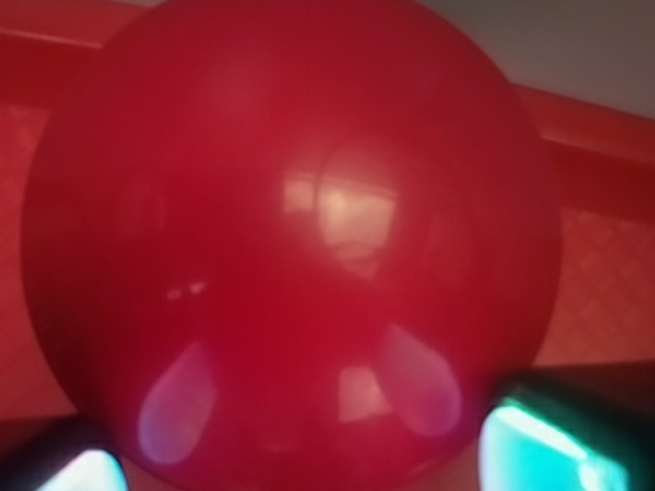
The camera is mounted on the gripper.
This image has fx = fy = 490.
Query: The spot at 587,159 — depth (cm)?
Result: Close to 11 cm.
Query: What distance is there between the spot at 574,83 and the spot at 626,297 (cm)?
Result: I'd say 5 cm.
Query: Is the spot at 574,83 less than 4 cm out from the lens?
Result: no
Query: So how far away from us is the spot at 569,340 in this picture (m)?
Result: 0.11 m from the camera.
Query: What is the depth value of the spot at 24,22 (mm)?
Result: The camera is 89 mm from the spot at 24,22.
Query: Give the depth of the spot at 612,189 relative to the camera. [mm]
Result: That's 113 mm.
